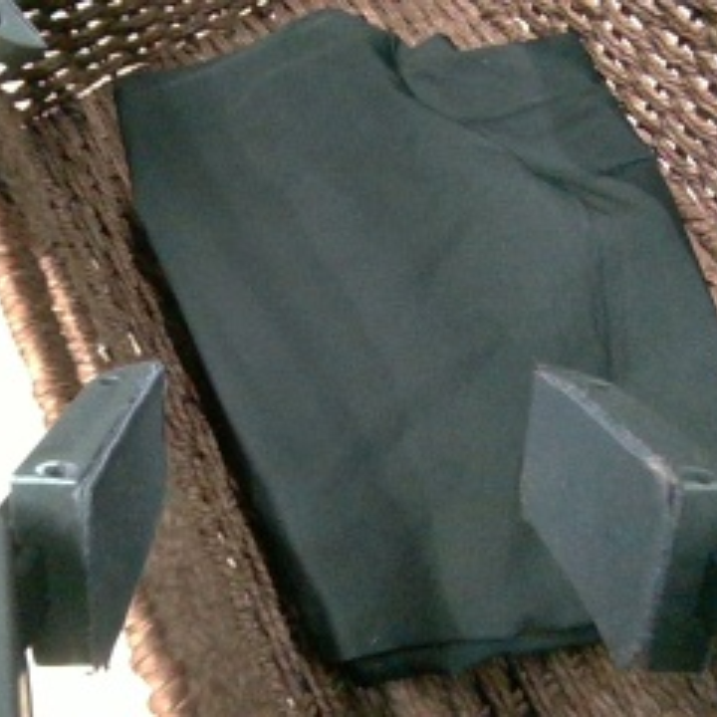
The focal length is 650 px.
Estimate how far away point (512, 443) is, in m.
0.184
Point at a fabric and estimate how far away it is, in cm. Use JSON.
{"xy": [404, 213], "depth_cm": 24.1}
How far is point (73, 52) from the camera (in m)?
0.328
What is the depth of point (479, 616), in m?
0.165
